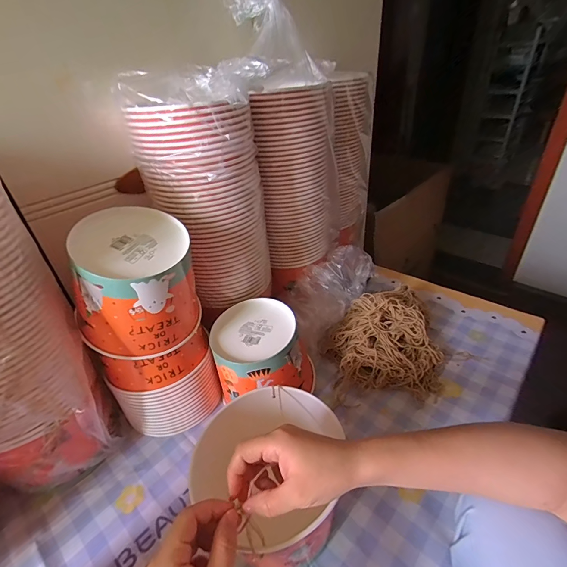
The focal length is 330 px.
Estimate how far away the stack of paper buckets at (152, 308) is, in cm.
46.4
